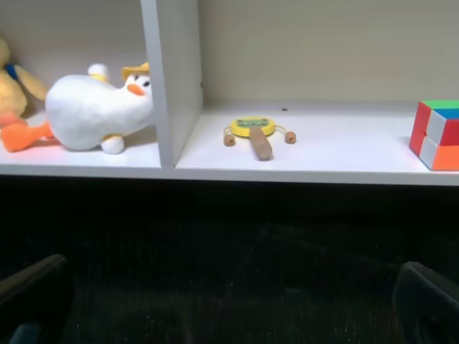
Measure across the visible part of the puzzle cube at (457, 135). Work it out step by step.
Actual span: about 6.6 cm
Edge pixels: (457, 100), (457, 169)
Apparent span = 169 - 100 = 69 px
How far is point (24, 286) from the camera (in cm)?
7.8
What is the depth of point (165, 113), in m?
0.304
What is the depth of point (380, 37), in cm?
44.0
